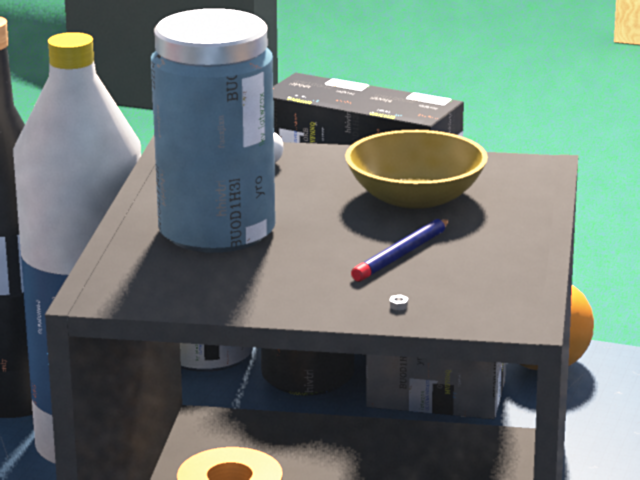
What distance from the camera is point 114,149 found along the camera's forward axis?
1.39 metres

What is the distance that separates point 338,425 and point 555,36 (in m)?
2.87

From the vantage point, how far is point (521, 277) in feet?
4.04

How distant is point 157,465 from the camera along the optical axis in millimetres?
1456

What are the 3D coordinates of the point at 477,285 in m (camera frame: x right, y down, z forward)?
(0.094, 0.027, 1.222)

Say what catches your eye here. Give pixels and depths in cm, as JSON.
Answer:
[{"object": "bowl", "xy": [416, 165], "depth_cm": 137.1}, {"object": "pen", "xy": [398, 250], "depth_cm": 125.1}]

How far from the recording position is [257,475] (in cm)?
140.5

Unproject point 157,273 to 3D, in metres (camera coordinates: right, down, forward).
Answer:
(-0.099, 0.020, 1.240)

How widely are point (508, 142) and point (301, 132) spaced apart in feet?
7.17

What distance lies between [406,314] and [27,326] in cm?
37.8

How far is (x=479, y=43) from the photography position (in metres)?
4.25

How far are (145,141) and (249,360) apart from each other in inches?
85.03

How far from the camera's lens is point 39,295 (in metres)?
1.43

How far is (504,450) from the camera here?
1471 millimetres

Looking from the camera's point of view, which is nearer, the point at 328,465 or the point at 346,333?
the point at 346,333

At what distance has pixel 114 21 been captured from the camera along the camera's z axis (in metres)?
3.85

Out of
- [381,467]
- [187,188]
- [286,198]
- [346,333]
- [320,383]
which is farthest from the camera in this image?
[320,383]

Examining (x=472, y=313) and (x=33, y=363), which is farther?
(x=33, y=363)
